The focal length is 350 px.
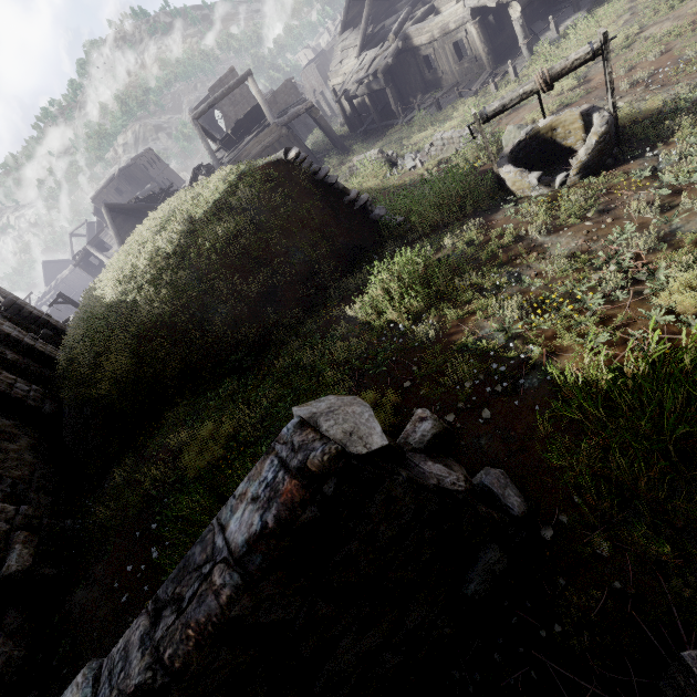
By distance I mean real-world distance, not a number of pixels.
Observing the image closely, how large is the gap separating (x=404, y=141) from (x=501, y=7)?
7763 millimetres

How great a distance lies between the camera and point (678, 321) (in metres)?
3.69

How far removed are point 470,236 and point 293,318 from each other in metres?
3.83

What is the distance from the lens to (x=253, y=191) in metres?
7.46

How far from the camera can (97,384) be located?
22.6 ft

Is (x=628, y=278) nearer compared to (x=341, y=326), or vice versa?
(x=628, y=278)

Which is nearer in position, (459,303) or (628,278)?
(628,278)

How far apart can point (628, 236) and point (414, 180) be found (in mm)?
7735

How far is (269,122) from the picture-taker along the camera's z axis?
23067 mm

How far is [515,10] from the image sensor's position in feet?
48.8

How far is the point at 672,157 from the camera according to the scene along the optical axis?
568 centimetres

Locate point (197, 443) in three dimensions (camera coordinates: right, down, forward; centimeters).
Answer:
(-231, 145, 542)

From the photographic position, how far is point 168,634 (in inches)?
53.4

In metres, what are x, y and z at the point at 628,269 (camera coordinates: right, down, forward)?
(3.56, -1.00, 4.49)

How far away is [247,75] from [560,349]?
2760 cm

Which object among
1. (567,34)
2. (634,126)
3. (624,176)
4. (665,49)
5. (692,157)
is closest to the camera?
(692,157)

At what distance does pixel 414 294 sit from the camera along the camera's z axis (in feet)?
18.1

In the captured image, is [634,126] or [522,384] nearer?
[522,384]

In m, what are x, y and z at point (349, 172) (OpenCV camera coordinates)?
(0.02, -8.26, 16.61)

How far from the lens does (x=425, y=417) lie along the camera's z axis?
2.30 meters

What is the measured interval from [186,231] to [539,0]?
21.5 m

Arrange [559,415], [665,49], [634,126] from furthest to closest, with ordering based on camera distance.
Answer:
[665,49], [634,126], [559,415]

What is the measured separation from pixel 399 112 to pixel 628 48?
12.4 meters
